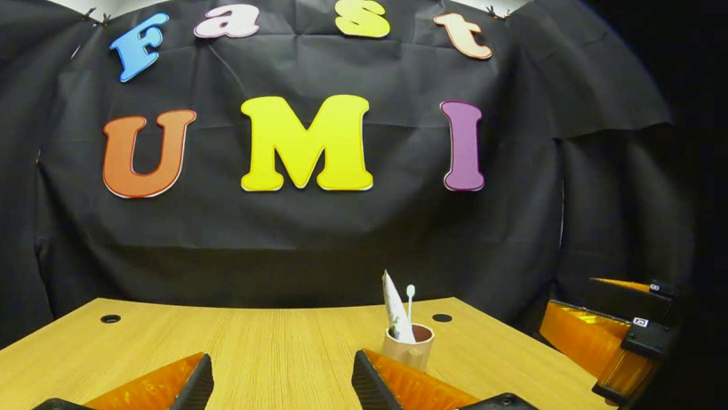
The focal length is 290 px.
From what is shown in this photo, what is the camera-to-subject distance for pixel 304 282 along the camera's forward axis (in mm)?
744

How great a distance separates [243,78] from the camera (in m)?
0.710

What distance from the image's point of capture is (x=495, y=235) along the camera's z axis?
0.910m

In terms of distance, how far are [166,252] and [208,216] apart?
0.167 m

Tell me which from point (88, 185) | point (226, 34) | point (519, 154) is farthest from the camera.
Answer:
point (519, 154)

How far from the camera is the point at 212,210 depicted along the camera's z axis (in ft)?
2.213

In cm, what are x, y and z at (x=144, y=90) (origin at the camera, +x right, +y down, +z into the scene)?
(-62.7, -44.5, 62.0)

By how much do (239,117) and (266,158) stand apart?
6.55 inches

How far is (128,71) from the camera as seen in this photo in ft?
1.939

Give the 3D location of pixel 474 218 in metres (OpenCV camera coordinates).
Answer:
(0.377, 0.038, 0.915)

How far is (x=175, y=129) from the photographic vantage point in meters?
0.655

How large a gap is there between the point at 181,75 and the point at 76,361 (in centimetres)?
91.6

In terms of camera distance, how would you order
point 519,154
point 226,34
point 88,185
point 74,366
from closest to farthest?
point 74,366 < point 88,185 < point 226,34 < point 519,154

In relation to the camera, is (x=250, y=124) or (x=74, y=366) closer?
(x=74, y=366)

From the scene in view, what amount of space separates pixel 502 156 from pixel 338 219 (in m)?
0.664

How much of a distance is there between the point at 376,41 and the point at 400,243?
779mm

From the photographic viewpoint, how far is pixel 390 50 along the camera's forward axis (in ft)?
2.865

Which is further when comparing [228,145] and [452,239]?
[452,239]

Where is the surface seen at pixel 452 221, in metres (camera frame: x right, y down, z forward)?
(0.290, 0.053, 0.891)

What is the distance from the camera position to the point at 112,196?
56.7 cm

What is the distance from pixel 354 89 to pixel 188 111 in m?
0.497

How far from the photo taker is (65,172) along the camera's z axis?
47.3cm
